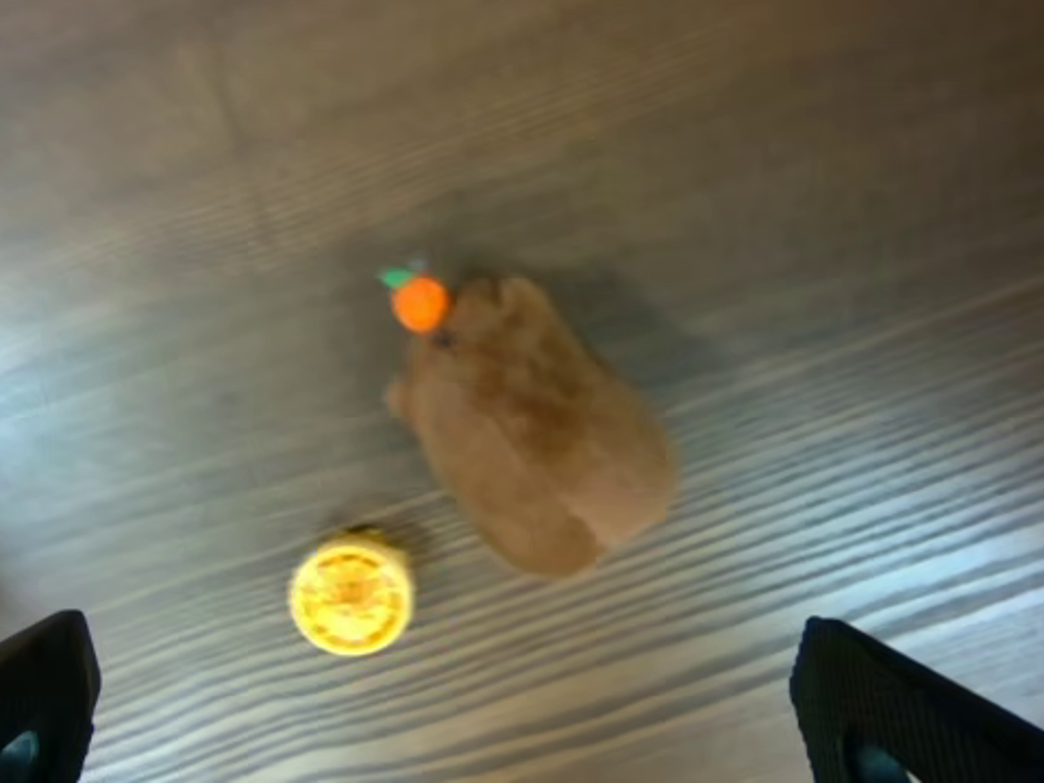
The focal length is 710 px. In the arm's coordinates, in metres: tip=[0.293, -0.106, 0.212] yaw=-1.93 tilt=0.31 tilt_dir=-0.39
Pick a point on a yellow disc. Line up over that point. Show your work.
Yellow disc: pixel (353, 583)
Spot straight below the gripper: (449, 443)
Gap right in the picture ≈ -0.040 m
Gap up in the picture ≈ -0.072 m
Picture right, in the arm's axes = (cos(yaw), sin(yaw)) = (cos(-1.93), sin(-1.93)) = (-0.352, -0.936)
Picture up, in the arm's axes = (-sin(yaw), cos(yaw)) = (0.936, -0.352)
Move = gap right * picture right + gap up * picture up = -0.040 * (-0.352, -0.936) + (-0.072) * (0.936, -0.352) = (-0.053, 0.063) m
New position = tip + move = (0.293, -0.106) + (-0.053, 0.063) = (0.240, -0.043) m
Distance to move = sqrt((-0.053)^2 + 0.063^2) = 0.082 m
Lined up before the move (within 0.02 m)? 0.082 >= 0.02, so no
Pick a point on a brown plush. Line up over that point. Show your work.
Brown plush: pixel (540, 436)
Spot straight below the gripper: (449, 443)
Gap right in the picture ≈ 0.029 m
Gap up in the picture ≈ 0.005 m
Picture right, in the arm's axes = (cos(yaw), sin(yaw)) = (cos(-1.93), sin(-1.93)) = (-0.352, -0.936)
Picture up, in the arm's axes = (-sin(yaw), cos(yaw)) = (0.936, -0.352)
Move = gap right * picture right + gap up * picture up = 0.029 * (-0.352, -0.936) + 0.005 * (0.936, -0.352) = (-0.006, -0.029) m
New position = tip + move = (0.293, -0.106) + (-0.006, -0.029) = (0.287, -0.135) m
Distance to move = sqrt((-0.006)^2 + (-0.029)^2) = 0.030 m
Lined up before the move (within 0.02 m)? 0.030 >= 0.02, so no
